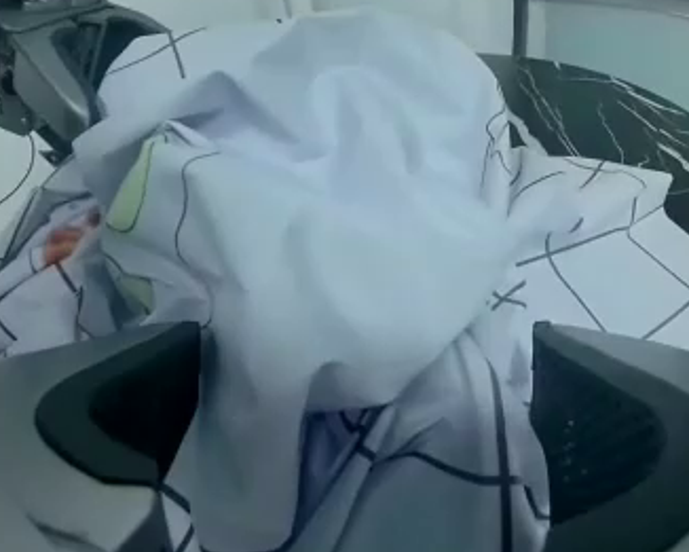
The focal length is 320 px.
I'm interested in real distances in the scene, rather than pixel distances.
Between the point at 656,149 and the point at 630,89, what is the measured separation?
0.618 ft

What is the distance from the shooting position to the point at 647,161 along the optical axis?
0.20 meters

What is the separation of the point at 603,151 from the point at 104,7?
458 mm

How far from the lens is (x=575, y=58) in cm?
76.4

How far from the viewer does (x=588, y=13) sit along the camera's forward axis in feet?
2.04

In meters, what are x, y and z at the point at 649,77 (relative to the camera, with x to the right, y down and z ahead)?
(1.001, -0.551, 0.635)

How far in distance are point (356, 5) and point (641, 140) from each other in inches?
44.35

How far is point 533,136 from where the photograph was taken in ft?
0.89

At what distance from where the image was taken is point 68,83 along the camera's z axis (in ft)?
0.41

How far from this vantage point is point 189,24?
3.188 feet

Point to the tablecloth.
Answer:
[341,182]

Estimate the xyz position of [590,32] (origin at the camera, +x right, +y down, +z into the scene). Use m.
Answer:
(0.827, -0.730, 0.666)

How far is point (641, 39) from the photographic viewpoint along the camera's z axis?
1.868 feet

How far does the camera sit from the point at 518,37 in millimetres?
810
